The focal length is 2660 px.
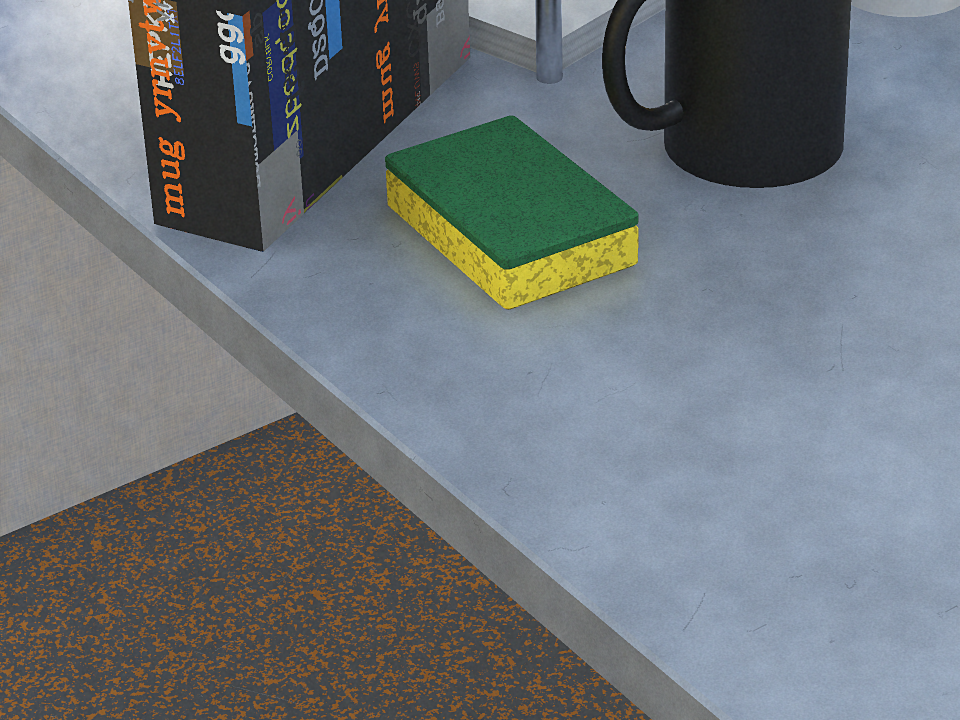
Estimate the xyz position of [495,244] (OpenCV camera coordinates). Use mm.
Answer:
(6, -47, 1084)

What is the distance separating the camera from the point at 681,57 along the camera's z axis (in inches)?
45.31

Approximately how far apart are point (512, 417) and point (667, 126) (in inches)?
7.77

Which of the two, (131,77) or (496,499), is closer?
(496,499)

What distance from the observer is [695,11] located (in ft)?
3.710

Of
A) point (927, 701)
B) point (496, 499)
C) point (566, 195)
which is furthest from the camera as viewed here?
point (566, 195)

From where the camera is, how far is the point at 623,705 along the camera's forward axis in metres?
1.976

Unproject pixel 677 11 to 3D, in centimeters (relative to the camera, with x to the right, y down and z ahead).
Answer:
(8.5, -14.9, 114.2)

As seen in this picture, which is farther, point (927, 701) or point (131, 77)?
point (131, 77)

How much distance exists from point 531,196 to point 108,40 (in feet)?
0.946

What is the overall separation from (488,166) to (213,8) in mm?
140

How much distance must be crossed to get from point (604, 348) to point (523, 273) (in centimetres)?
4.7

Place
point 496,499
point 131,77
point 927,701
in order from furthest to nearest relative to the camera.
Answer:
point 131,77, point 496,499, point 927,701

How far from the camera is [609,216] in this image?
1.099 metres

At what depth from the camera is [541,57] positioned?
4.078ft

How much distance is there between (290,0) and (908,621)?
376mm

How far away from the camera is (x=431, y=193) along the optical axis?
1.119m

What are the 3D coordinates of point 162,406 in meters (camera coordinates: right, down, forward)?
(-0.263, 0.039, 2.207)

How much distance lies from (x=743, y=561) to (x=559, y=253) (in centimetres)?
19.0

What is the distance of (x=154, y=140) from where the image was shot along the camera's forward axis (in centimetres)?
112.8

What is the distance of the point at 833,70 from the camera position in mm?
1149

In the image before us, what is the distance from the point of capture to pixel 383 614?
2.072 metres
